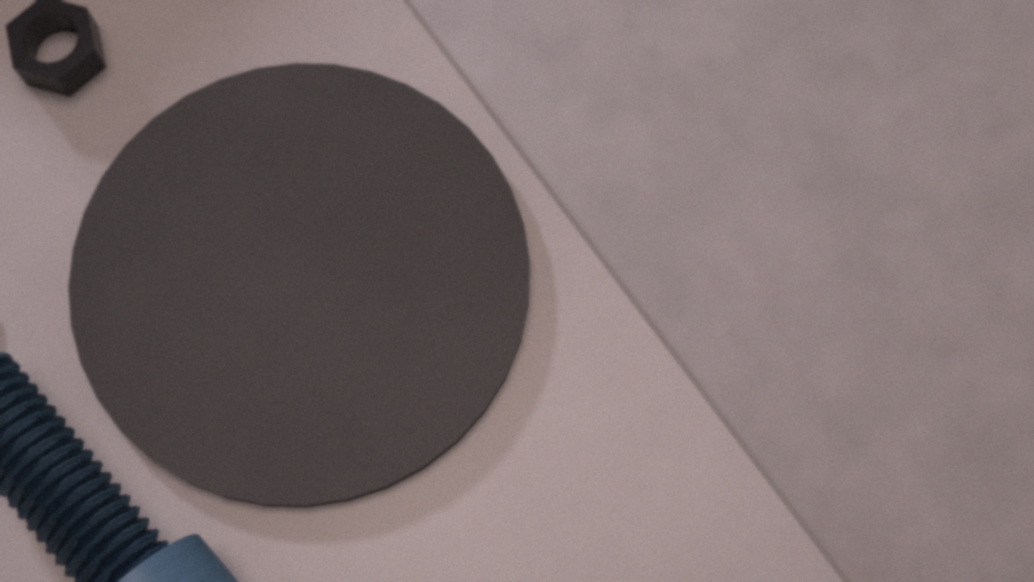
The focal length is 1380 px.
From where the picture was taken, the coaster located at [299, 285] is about 312 millimetres away.
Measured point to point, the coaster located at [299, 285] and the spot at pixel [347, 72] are 53 millimetres apart.
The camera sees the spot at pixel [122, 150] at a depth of 320 millimetres.
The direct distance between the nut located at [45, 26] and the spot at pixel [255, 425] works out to 110 millimetres.
